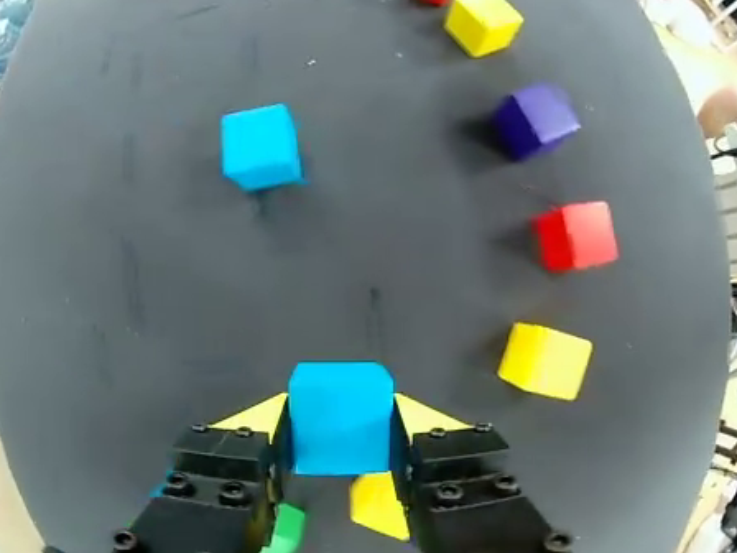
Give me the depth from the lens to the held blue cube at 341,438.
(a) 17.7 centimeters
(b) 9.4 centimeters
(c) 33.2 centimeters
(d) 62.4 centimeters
(b)
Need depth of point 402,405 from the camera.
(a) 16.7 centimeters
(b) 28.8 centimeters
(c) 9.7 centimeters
(c)
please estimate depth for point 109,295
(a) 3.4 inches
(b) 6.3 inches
(b)
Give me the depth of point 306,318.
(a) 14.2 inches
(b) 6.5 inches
(b)
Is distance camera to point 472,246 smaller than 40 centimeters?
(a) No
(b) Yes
(b)
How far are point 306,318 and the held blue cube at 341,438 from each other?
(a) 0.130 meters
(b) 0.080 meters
(b)
